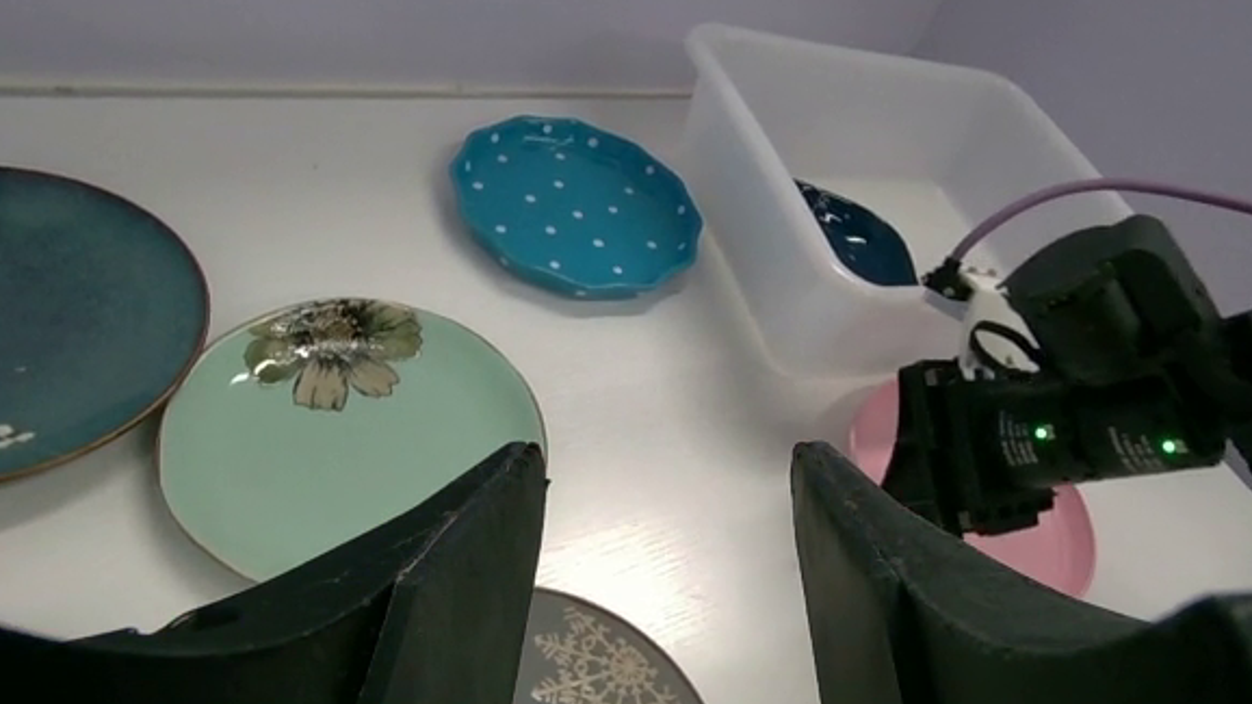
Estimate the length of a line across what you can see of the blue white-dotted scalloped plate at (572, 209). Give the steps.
Physical size: about 19.7 cm
Edges: (453, 161), (694, 257)
Size in pixels = sqrt((694 - 453)^2 + (257 - 161)^2) = 259 px
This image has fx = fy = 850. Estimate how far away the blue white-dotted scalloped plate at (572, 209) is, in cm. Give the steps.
Depth = focal length * physical size / size in pixels = 850 * 19.7 / 259 = 64.7 cm
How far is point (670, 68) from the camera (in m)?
0.857
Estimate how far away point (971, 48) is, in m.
0.954
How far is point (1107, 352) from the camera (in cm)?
37.3
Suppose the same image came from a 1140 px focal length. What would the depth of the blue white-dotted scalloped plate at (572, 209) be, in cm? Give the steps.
Depth = focal length * physical size / size in pixels = 1140 * 19.7 / 259 = 86.7 cm
